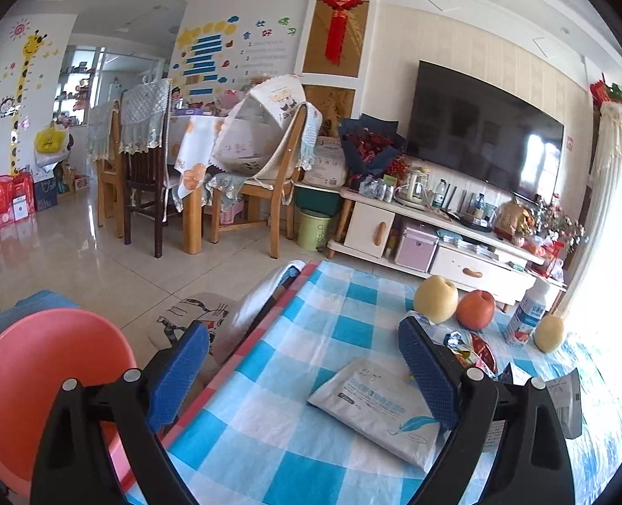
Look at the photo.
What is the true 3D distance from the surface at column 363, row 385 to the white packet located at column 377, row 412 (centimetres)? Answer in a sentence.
The actual distance between the surface at column 363, row 385 and the white packet located at column 377, row 412 is close to 3.7 cm.

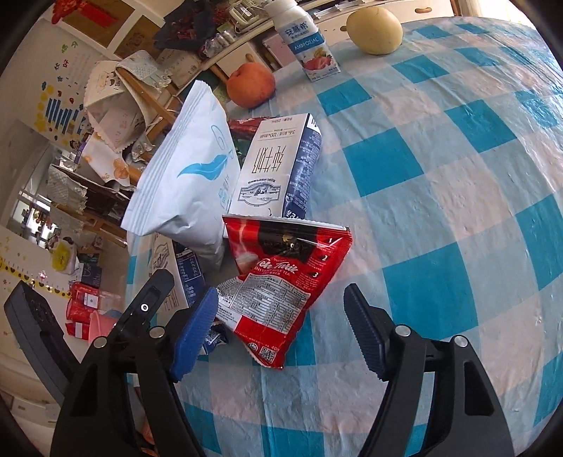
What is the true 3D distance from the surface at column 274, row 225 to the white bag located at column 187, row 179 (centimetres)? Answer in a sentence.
The actual distance between the surface at column 274, row 225 and the white bag located at column 187, row 179 is close to 5.7 cm.

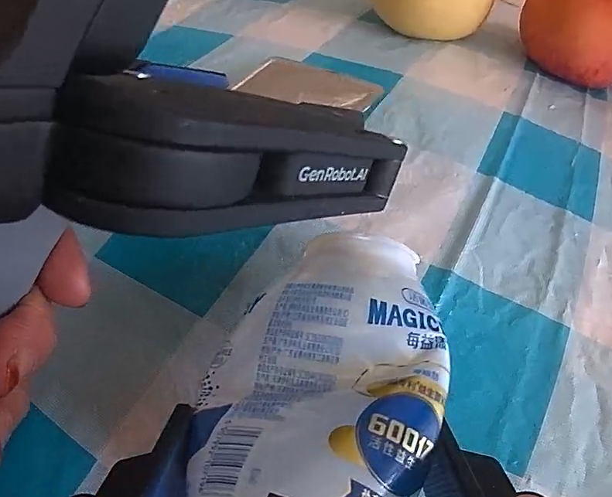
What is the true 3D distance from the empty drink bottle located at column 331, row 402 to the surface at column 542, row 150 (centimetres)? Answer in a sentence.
The actual distance between the empty drink bottle located at column 331, row 402 and the surface at column 542, row 150 is close to 17.3 cm.

